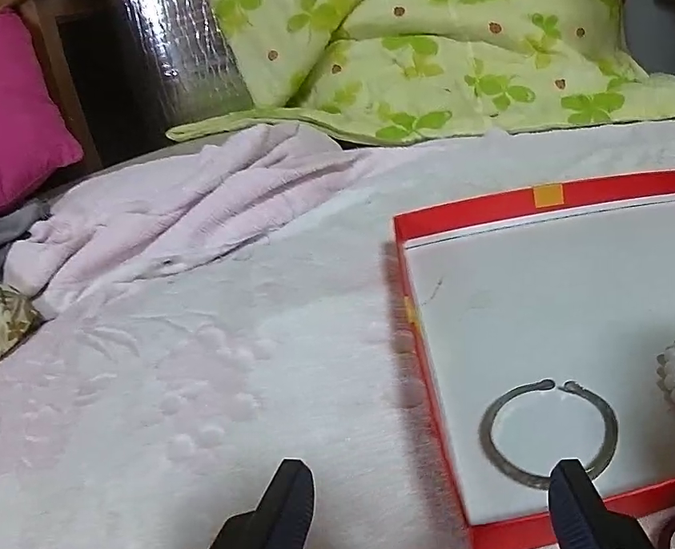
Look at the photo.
Checking: how far is the shallow red tray at 668,499 from the pink blanket at 148,403? Tell me briefly.
Answer:
Roughly 314 mm in a straight line.
Checking: how far is the spot at 363,502 from the spot at 470,317? Tell me briefly.
Answer:
Roughly 135 mm in a straight line.
Checking: how far is the spot at 91,329 from the spot at 22,482? Tell me briefly.
Answer:
Roughly 191 mm in a straight line.
